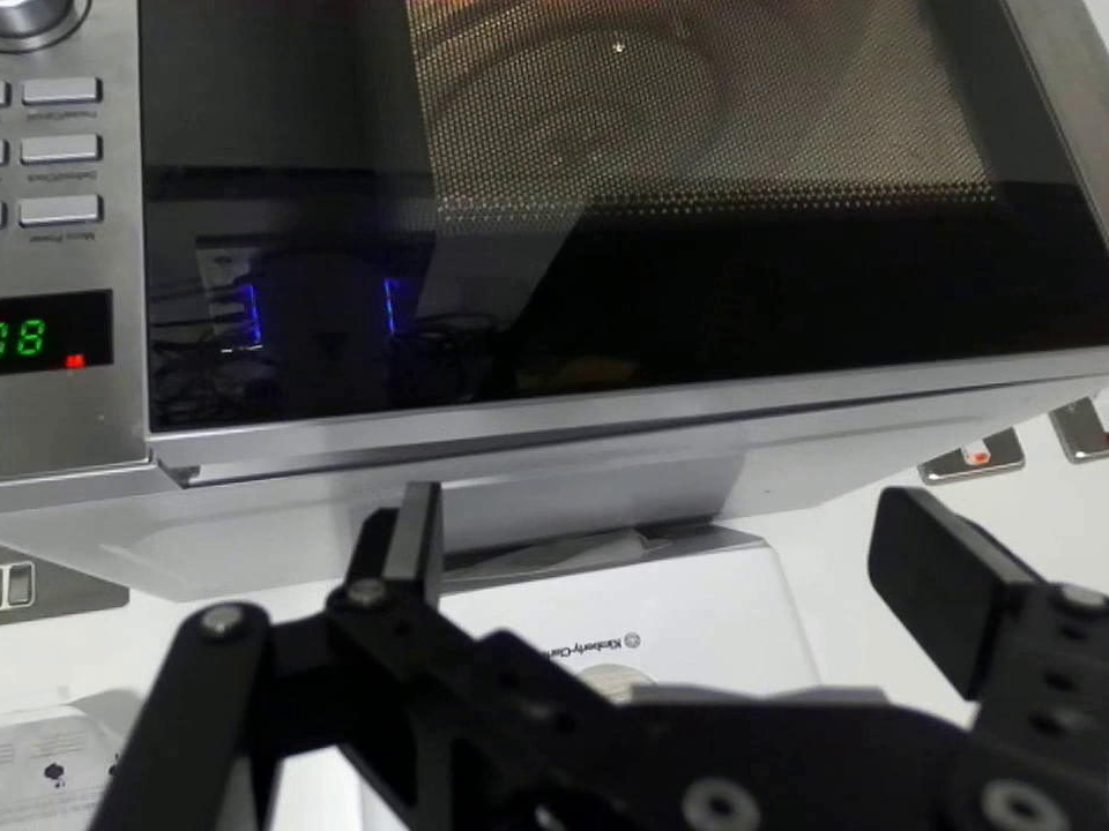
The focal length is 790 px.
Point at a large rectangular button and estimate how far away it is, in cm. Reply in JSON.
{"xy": [56, 209], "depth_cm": 23.8}
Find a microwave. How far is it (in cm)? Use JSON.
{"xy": [626, 263], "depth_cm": 24.9}
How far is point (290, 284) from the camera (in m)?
0.232
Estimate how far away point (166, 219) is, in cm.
23.5
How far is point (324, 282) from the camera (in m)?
0.233
